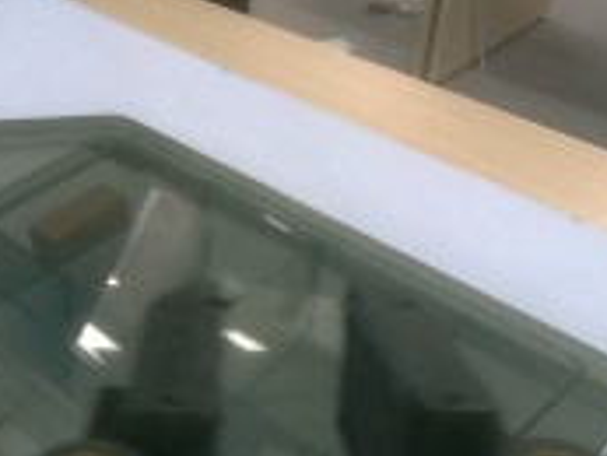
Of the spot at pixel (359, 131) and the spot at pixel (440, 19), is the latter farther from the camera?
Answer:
yes
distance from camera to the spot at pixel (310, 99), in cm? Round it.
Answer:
45 cm
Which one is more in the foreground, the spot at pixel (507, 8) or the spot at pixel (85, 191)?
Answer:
the spot at pixel (85, 191)
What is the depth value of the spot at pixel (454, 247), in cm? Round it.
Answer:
31 cm
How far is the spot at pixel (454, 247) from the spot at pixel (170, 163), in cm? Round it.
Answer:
12 cm
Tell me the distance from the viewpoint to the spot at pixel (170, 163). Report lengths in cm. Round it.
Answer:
27 cm
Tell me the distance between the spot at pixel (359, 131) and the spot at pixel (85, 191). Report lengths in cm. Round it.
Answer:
17 cm
